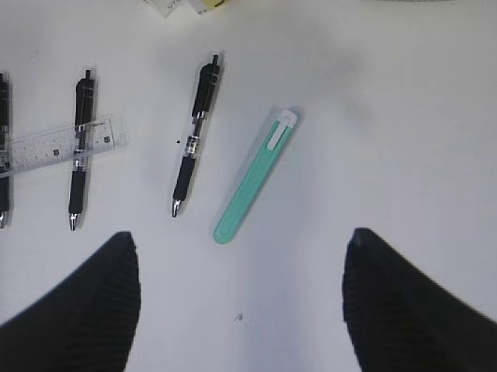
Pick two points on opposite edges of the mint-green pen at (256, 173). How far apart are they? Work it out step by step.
Physical size ≈ 12.8 cm
Opposite edges: (218, 243), (291, 111)
Size in pixels = √((291 - 218)² + (243 - 111)²) = 151 px
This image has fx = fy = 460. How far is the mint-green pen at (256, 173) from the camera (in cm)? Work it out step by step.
Depth = focal length × physical size / size in pixels = 460 × 12.8 / 151 = 39.0 cm
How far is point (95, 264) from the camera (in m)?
0.097
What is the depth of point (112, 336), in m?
0.098
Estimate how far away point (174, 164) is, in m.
0.411
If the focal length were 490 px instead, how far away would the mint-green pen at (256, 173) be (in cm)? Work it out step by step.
Depth = focal length × physical size / size in pixels = 490 × 12.8 / 151 = 41.5 cm
